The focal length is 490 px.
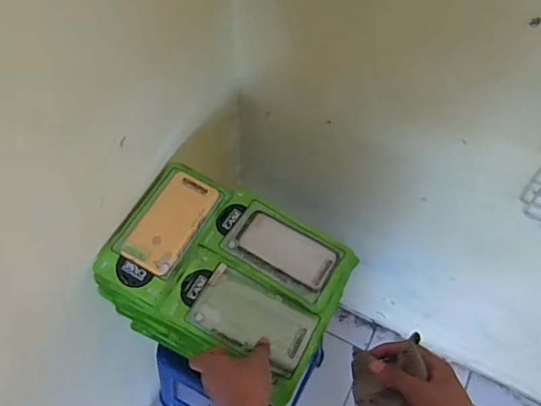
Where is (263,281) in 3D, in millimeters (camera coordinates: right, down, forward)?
(-10, 114, 711)

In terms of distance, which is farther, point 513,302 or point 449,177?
point 513,302

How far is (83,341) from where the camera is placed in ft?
2.608

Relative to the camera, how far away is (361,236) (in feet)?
3.778

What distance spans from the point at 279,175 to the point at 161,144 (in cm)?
38.0

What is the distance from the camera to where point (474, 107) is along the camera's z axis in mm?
715

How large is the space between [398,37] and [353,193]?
0.416m

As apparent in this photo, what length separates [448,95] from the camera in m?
0.711

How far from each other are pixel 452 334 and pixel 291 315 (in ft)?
2.919

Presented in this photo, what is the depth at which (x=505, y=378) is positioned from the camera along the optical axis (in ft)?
4.830

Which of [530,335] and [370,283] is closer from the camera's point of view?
[530,335]

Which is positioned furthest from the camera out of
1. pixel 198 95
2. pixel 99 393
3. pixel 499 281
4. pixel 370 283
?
pixel 370 283

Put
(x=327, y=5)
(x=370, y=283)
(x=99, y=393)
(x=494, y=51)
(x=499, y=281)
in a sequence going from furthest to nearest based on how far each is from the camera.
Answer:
(x=370, y=283) → (x=499, y=281) → (x=99, y=393) → (x=327, y=5) → (x=494, y=51)

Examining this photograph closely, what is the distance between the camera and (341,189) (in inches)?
41.11

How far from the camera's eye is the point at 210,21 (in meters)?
0.737

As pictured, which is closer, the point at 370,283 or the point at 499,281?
the point at 499,281

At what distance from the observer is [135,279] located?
710 mm

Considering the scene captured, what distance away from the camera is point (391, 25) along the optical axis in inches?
26.46

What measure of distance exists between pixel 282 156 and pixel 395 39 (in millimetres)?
411

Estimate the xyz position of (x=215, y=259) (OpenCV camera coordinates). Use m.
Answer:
(-0.080, 0.083, 0.724)

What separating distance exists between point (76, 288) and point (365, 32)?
55.0 cm

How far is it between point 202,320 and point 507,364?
1.103 meters

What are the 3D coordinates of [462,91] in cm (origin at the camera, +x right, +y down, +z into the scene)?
(27.0, -15.8, 69.6)
